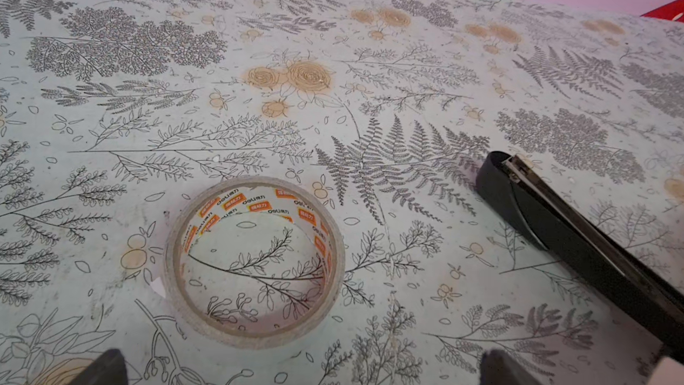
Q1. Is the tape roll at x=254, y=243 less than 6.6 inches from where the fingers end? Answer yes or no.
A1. Yes

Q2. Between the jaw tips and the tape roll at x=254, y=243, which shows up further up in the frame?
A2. The tape roll at x=254, y=243

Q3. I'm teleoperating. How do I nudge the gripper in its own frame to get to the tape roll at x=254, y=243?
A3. Left 1.1 inches / down 1.9 inches / forward 4.3 inches

